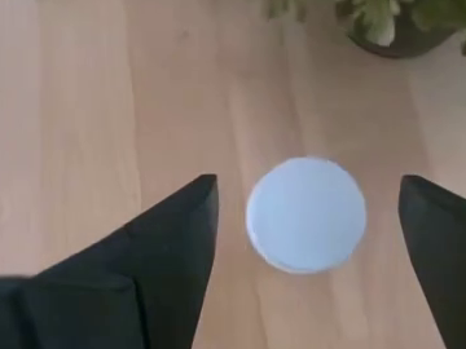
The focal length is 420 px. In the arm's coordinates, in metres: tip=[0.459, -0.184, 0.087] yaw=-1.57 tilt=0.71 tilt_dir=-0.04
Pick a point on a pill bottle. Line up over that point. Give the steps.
Pill bottle: at (306, 213)
Spot straight below the gripper: (297, 219)
Gap right in the picture ~ 0.002 m
Gap up in the picture ~ 0.001 m
Picture right, in the arm's axes = (cos(yaw), sin(yaw)) = (cos(-1.57), sin(-1.57)) = (0.001, -1.000)
Picture up, in the arm's axes = (-sin(yaw), cos(yaw)) = (1.000, 0.001)
Move = gap right * picture right + gap up * picture up = 0.002 * (0.001, -1.000) + 0.001 * (1.000, 0.001) = (0.001, -0.002) m
Goal = tip + move = (0.459, -0.184) + (0.001, -0.002) = (0.460, -0.186) m
Length of the move = sqrt(0.001**2 + (-0.002)**2) = 0.002 m
Lined up to begin with (within 0.02 m)? 0.002 < 0.02, so yes
